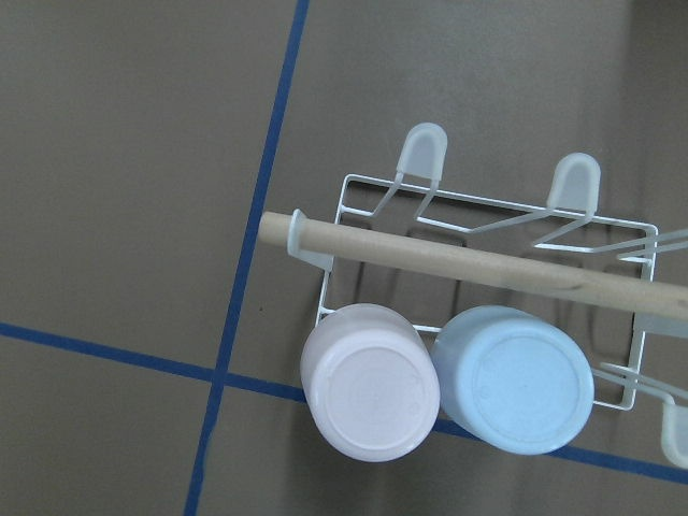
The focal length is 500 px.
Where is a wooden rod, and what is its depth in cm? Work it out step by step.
Position in the image: (600, 289)
Edge pixels: (492, 285), (498, 254)
Size in pixels = √((498 − 492)² + (285 − 254)²) = 32 px
True size ≈ 1.3 cm
Depth = focal length × true size ÷ size in pixels = 500 × 1.3 ÷ 32 = 20.3 cm
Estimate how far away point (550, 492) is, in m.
0.353
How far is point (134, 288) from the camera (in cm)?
39.2
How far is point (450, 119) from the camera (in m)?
0.385
